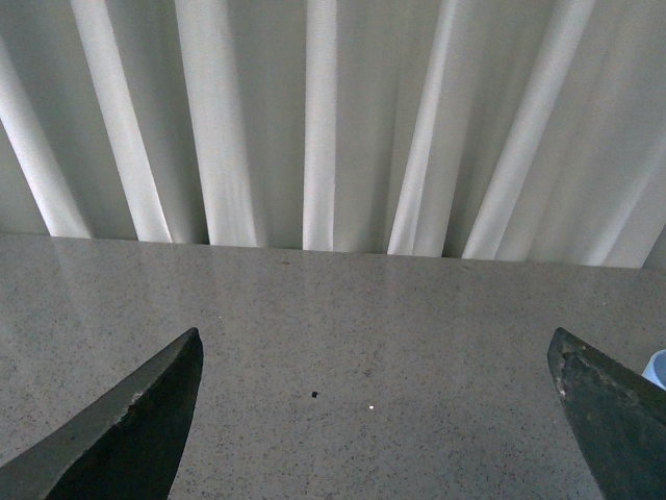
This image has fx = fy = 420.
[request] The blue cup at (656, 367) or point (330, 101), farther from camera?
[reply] Point (330, 101).
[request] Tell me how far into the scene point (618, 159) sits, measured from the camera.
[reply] 568 millimetres.
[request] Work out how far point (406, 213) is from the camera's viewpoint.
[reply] 612 millimetres.
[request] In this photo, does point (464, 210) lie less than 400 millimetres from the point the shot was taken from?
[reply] No.
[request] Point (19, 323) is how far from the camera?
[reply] 512 millimetres.
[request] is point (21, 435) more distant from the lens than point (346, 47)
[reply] No.
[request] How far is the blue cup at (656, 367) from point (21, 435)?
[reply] 569 millimetres.
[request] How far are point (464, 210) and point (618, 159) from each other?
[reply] 214 millimetres.
